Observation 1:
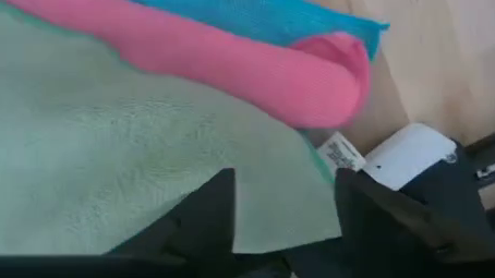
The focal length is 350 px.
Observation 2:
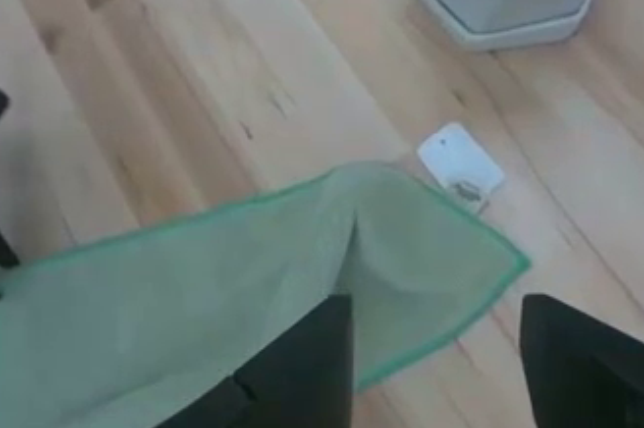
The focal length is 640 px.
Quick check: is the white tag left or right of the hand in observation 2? right
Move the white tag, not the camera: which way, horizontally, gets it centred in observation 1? left
